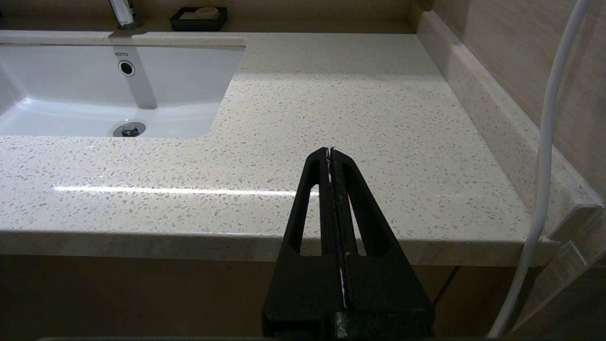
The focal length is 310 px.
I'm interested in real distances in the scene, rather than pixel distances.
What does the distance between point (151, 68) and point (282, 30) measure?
25.5 cm

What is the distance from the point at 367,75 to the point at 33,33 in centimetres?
62.0

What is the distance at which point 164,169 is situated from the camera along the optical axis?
11.68 inches

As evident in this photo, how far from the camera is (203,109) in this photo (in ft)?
1.999

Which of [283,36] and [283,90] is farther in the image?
[283,36]

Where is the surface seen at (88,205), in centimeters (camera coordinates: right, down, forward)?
(-18.4, 3.0, 26.6)

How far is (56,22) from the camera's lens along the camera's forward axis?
0.612 meters

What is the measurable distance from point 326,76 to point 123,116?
16.78 inches

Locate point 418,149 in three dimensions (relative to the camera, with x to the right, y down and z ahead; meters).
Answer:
(0.116, -0.021, 0.310)

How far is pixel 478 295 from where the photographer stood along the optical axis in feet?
1.018

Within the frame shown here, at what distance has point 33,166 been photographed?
305 millimetres

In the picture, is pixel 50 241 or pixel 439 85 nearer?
pixel 50 241

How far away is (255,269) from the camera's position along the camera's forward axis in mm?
293

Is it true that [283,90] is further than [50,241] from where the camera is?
Yes

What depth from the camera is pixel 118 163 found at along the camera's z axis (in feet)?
1.002

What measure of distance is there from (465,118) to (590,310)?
206 millimetres

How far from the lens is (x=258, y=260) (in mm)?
261
